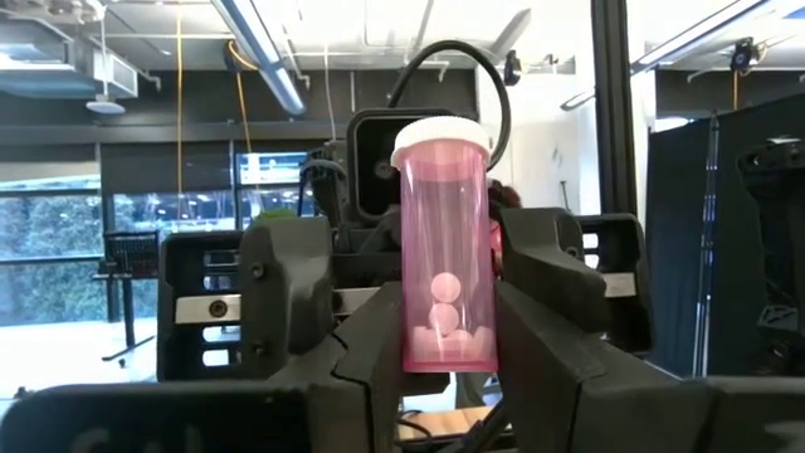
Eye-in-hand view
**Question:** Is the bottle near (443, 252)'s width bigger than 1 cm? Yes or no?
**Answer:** yes

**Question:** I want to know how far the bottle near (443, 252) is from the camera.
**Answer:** Around 10 cm.

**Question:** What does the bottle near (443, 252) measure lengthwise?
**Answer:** It measures roughly 6 cm.

